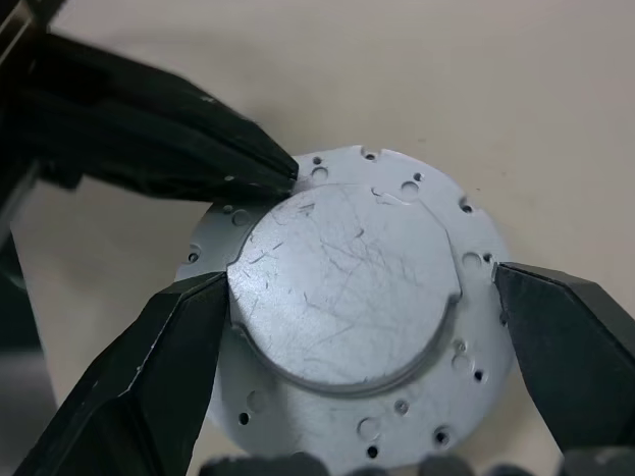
(1) Give the 3D distance separating the point at (x=528, y=308) and the lid @ (x=345, y=288).
Solution: Roughly 3.9 cm in a straight line.
(2) Need the closer of the point at (x=152, y=163) and the point at (x=93, y=430) to the camera.
Solution: The point at (x=93, y=430) is closer to the camera.
(3) From this vantage point, how far off is the lid @ (x=345, y=288)?
Solution: The lid @ (x=345, y=288) sits about 9.5 cm away.
(4) how far away is the point at (x=493, y=345) from the camera in this shot
Solution: Roughly 9.2 cm from the viewpoint.
(5) What distance separates the point at (x=503, y=381) from the camera?
Solution: 9.0 cm from the camera.
(6) How far is the point at (x=93, y=430) located from the point at (x=377, y=428)?
Solution: My estimate is 5.5 cm.
(7) Can you measure the point at (x=503, y=381) to the point at (x=152, y=163)?
Solution: Best guess: 9.7 cm.
(8) Estimate depth: the point at (x=528, y=308).
Solution: Looks like 8.4 cm.
